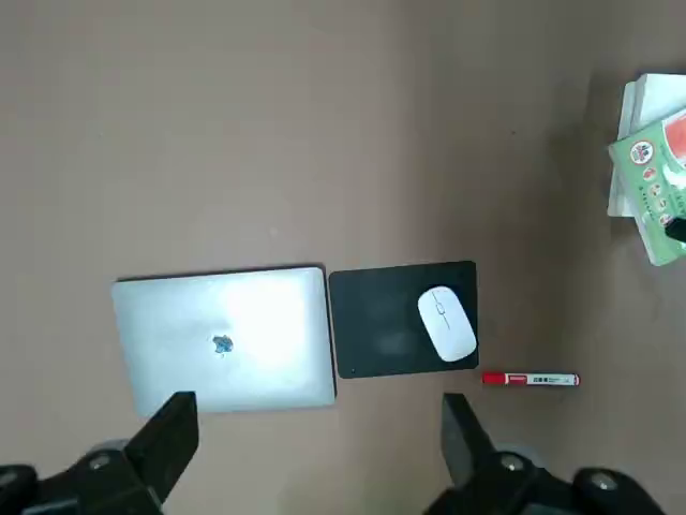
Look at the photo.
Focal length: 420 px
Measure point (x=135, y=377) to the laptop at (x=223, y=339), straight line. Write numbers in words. one hundred fifty millimetres
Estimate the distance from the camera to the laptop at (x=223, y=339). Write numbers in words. six hundred two millimetres
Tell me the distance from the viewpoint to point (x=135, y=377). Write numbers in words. six hundred eighteen millimetres
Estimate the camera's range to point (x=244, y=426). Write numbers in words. six hundred thirty-nine millimetres
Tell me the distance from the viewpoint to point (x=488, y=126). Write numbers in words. five hundred fifty millimetres
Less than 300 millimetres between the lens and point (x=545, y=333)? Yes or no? no
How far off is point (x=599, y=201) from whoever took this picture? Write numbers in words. five hundred sixty-six millimetres
